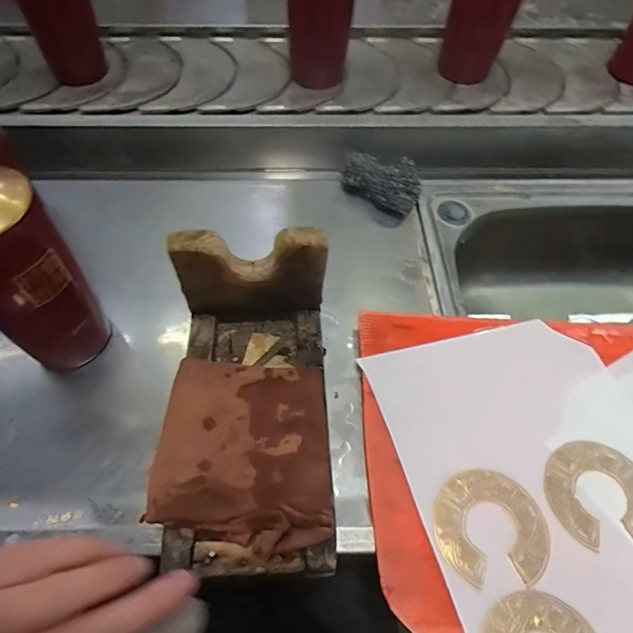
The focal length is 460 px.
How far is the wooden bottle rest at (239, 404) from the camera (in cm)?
33.1
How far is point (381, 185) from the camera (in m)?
0.52
